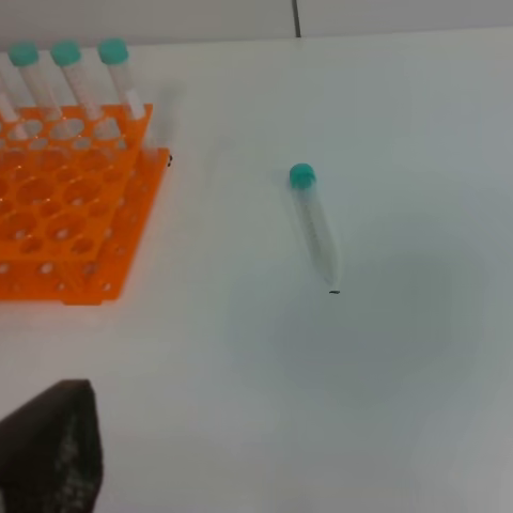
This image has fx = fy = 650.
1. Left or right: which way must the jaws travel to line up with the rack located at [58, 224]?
left
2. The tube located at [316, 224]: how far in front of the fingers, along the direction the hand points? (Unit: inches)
14.9 in
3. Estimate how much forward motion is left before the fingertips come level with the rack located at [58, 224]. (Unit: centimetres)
33.3 cm
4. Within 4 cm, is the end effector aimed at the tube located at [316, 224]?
no
